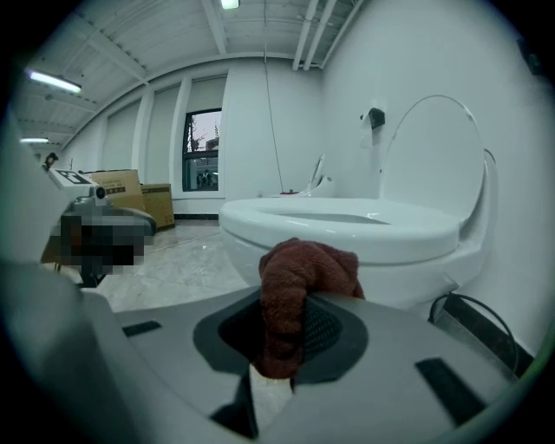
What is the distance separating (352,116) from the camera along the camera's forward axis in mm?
1011

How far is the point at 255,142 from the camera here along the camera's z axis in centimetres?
169.4

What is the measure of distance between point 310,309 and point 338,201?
37.9cm

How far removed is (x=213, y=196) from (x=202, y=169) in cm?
62.4

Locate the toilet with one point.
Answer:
(364,233)

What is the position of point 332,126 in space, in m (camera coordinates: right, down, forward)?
(0.668, -1.241, 1.430)

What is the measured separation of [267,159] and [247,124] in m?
0.619

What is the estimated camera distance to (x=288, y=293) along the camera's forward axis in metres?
0.074

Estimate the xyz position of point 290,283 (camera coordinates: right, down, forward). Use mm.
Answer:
(5, 40, 78)

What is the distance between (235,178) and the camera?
1789 millimetres

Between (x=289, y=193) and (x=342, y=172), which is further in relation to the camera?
(x=289, y=193)

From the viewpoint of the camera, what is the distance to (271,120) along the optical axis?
1631 millimetres

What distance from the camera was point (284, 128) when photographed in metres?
1.669

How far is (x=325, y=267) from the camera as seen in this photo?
0.087 metres

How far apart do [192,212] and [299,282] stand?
227.1 centimetres

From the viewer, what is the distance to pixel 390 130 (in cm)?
63.0

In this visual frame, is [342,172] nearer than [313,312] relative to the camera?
No

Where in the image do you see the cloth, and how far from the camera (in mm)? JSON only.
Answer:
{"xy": [299, 278], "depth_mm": 81}
